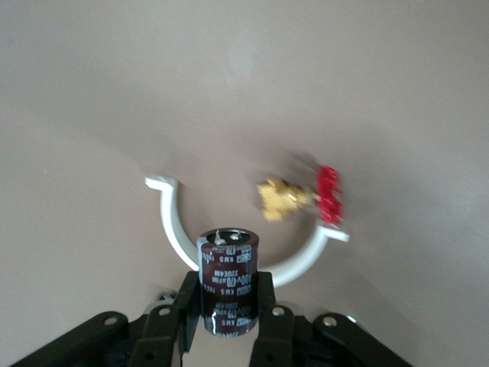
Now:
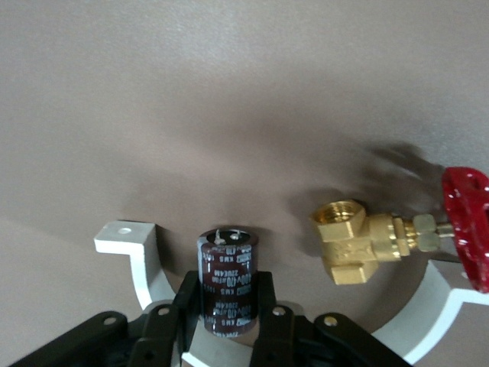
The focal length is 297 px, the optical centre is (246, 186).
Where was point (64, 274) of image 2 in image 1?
[118, 204]
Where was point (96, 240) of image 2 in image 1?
[146, 177]
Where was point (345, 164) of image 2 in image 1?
[280, 161]
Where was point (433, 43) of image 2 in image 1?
[324, 109]
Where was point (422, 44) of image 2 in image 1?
[319, 108]
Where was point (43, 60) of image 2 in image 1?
[137, 87]
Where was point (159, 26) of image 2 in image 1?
[198, 81]
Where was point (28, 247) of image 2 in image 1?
[102, 185]
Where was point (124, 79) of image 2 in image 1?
[176, 103]
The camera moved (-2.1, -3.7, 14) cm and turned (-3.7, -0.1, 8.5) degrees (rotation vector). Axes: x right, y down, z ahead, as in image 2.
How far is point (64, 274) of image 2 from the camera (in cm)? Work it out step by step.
Match in image 1: (118, 204)
Lens distortion: small
Without the rotation = (118, 204) rotated by (3.7, 0.1, -8.5) degrees = (122, 203)
Shift in y = 203 - 274 = -71 px
Pixels from centre = 203 - 186 = 17 px
Depth = (focal length * move down - pixels from centre * move ahead) / shift = (297 * (-3.7) - 17 * 14) / (-71) = (-1098.9 - 238) / (-71) = -1336.9 / (-71) = 18.8 cm
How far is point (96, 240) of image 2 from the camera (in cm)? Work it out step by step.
Match in image 1: (146, 177)
Lens distortion: small
Without the rotation = (146, 177) rotated by (3.7, 0.1, -8.5) degrees = (145, 173)
Shift in y = 173 - 240 = -67 px
Pixels from centre = 173 - 186 = -13 px
Depth = (focal length * move down - pixels from centre * move ahead) / shift = (297 * (-3.7) - (-13) * 14) / (-67) = (-1098.9 - (-182)) / (-67) = -916.9 / (-67) = 13.7 cm
